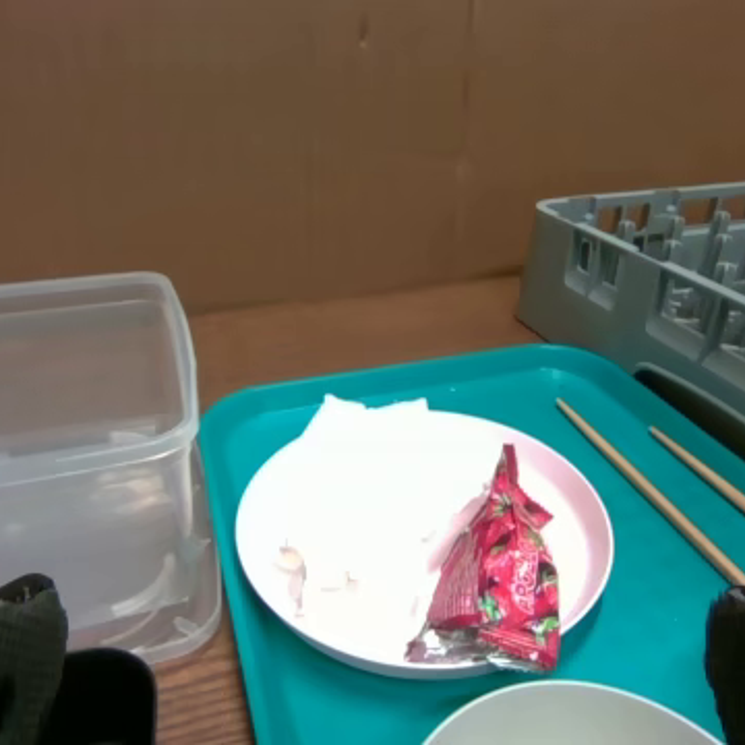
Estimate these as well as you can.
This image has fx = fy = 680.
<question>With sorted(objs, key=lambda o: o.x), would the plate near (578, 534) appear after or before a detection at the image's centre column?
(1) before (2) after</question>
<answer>(2) after</answer>
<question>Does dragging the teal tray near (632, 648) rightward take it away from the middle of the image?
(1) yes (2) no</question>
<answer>(1) yes</answer>
